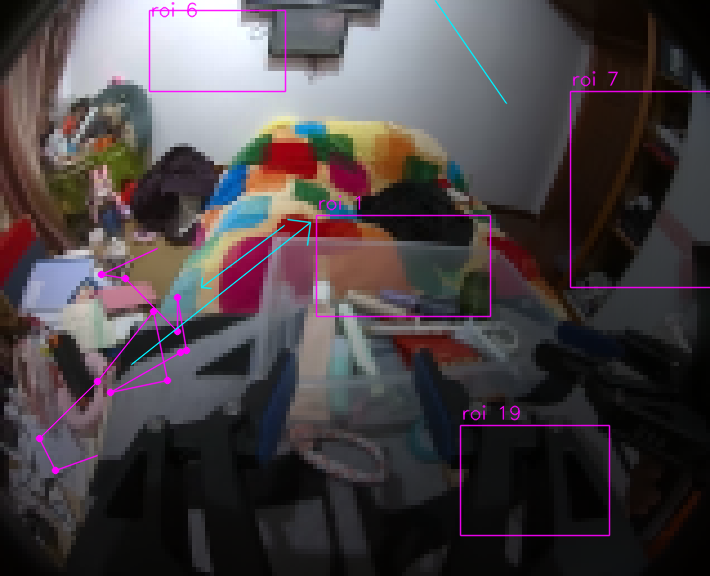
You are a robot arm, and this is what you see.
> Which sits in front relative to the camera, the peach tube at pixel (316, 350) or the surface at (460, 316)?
peach tube at pixel (316, 350)
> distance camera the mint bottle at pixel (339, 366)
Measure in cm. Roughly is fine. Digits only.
22
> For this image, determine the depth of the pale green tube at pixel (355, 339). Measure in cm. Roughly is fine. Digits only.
24
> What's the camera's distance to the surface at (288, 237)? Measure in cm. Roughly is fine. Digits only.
25
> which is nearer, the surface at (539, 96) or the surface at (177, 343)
surface at (177, 343)
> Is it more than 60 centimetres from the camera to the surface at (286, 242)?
nope
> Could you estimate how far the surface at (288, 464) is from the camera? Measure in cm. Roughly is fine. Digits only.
16
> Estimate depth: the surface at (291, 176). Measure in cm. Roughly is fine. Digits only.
65
